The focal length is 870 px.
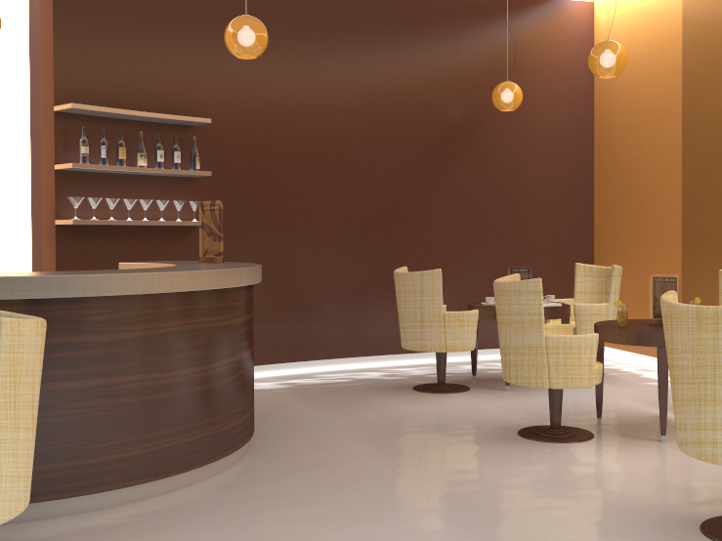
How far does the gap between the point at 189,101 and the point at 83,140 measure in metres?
1.15

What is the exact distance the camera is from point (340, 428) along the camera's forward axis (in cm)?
577

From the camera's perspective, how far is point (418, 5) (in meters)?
8.63

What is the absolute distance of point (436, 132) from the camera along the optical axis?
875cm

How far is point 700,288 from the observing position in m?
7.64

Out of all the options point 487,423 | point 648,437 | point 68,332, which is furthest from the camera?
point 487,423

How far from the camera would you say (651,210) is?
8.34 meters

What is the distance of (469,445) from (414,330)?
1.83 m

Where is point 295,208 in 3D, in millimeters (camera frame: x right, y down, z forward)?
(-612, -581, 8112)

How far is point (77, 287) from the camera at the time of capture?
12.8 ft

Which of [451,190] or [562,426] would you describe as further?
[451,190]

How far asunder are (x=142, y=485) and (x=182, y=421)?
356mm

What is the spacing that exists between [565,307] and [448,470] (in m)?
2.90

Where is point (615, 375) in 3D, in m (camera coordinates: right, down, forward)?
(2.32, 0.96, 7.88)

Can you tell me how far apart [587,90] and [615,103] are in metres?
0.47

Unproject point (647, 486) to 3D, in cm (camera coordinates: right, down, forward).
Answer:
(144, 109, 436)

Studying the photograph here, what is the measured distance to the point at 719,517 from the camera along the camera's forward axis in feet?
12.6

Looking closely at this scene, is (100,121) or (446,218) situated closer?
(100,121)

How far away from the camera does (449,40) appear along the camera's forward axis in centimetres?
877

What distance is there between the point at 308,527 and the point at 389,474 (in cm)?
93

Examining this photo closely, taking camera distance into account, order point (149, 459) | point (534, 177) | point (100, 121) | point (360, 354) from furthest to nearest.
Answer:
point (534, 177) → point (360, 354) → point (100, 121) → point (149, 459)

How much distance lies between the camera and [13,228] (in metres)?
7.21

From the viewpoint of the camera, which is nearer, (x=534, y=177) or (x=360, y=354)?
(x=360, y=354)
